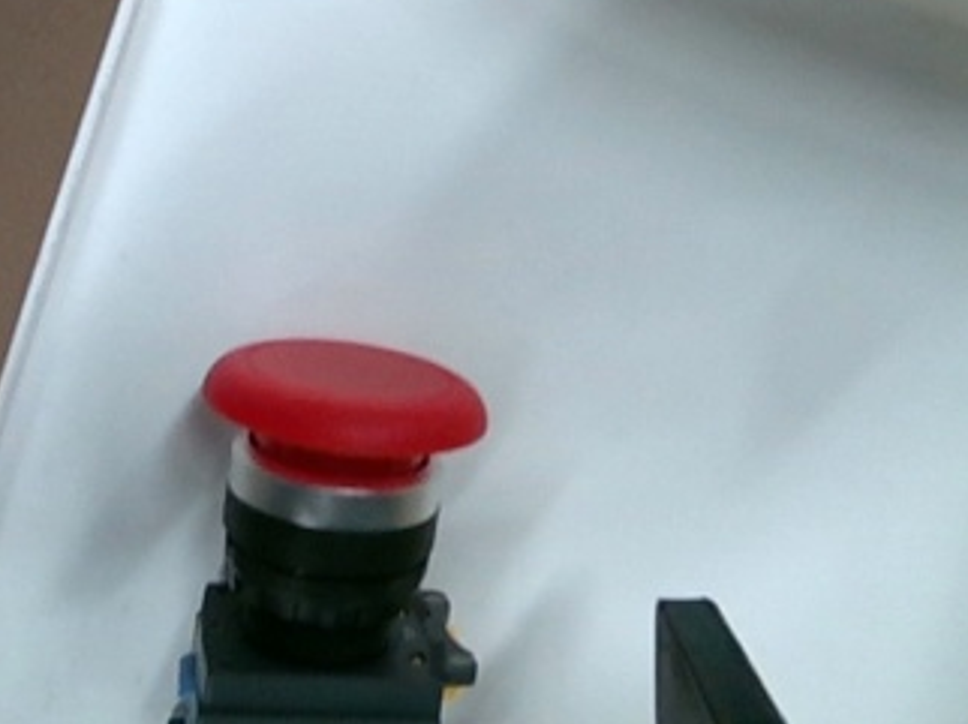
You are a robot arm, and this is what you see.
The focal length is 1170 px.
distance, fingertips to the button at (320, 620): 0.018 metres
